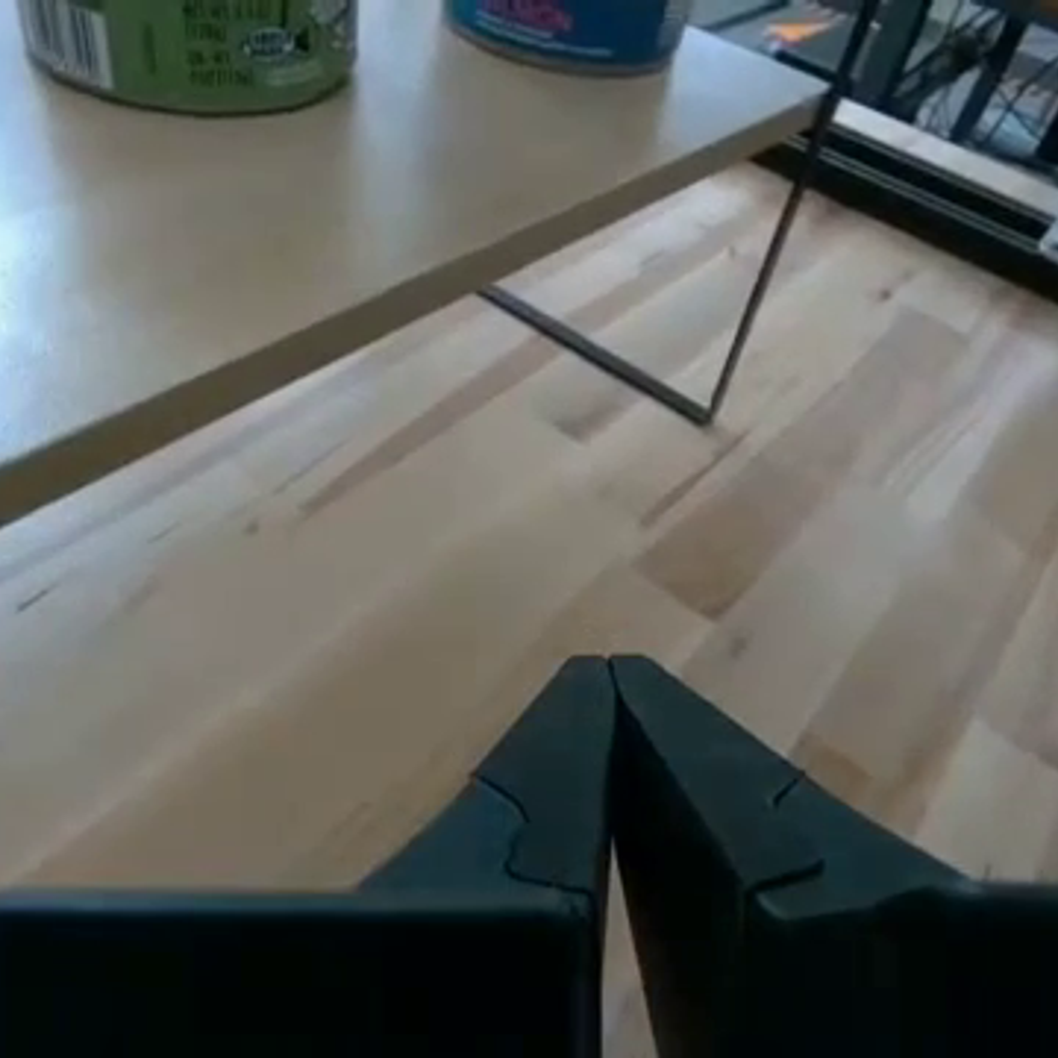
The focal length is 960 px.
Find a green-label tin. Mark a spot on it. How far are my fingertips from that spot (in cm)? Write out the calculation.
Where the fingertips would meet: at (617, 704), depth: about 11.0 cm
Green-label tin: at (207, 57), depth: about 21.5 cm
Ahead = object depth - fingertip depth = 21.5 - 11.0 = 10.5 cm
Right of the fingertips: about -8.3 cm
Down from the fingertips: about -12.9 cm
Total distance = sqrt(ahead^2 + right^2 + down^2) = sqrt(10.5^2 + (-8.3)^2 + (-12.9)^2) = 18.6 cm
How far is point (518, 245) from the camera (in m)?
0.217
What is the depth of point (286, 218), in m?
0.200
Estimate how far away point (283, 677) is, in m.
0.293
